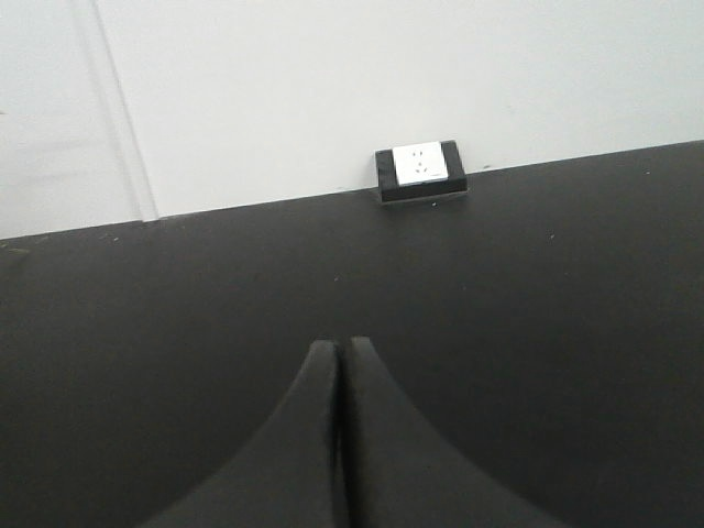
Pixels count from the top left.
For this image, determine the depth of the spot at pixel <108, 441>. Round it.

Roughly 0.48 m from the viewpoint.

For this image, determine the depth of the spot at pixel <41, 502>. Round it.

Roughly 0.43 m from the viewpoint.

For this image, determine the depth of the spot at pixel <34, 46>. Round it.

Roughly 0.89 m from the viewpoint.

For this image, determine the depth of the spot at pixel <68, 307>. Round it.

Roughly 0.73 m from the viewpoint.

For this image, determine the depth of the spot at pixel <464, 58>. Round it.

Roughly 0.92 m from the viewpoint.

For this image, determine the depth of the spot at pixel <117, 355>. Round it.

Roughly 0.60 m from the viewpoint.

